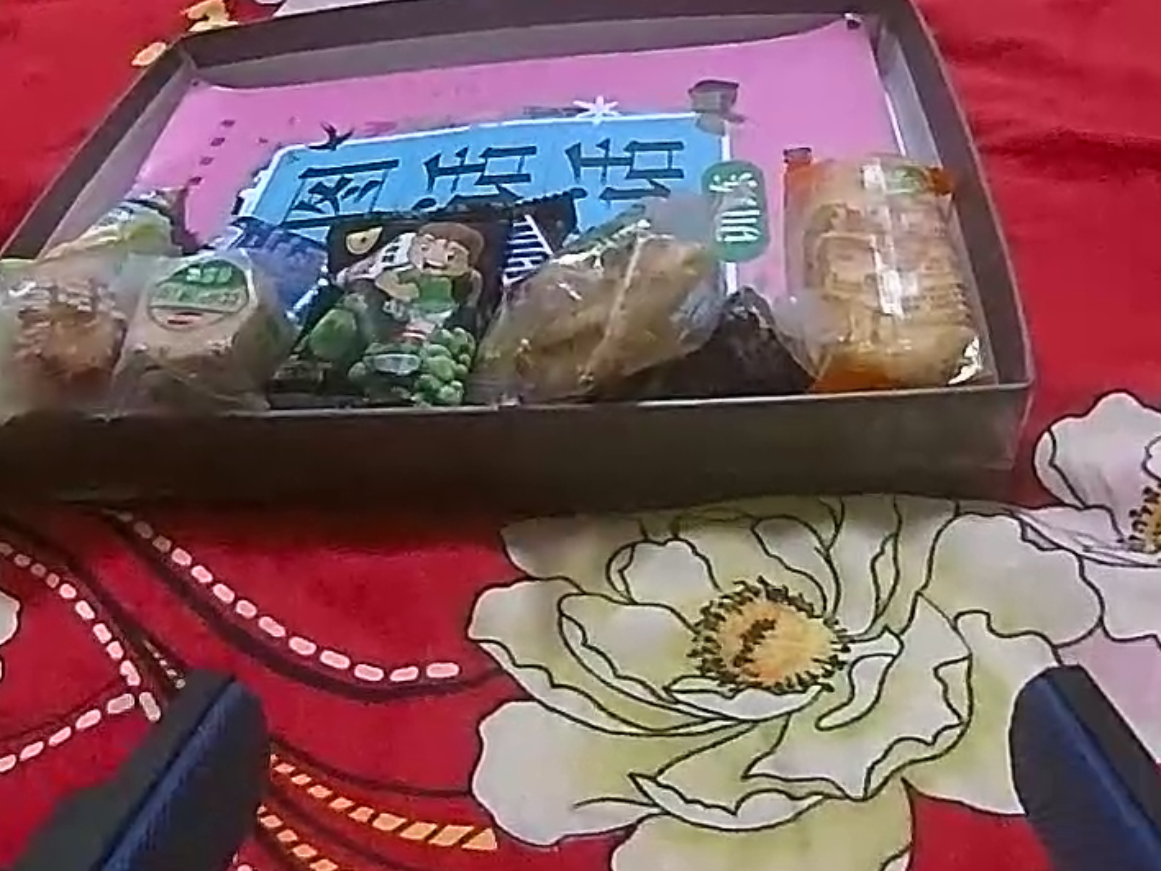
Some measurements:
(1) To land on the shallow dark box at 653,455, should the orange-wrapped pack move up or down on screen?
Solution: down
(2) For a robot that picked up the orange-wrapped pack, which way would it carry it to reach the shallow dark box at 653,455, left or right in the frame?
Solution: left
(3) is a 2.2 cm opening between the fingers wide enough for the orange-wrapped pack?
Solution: no
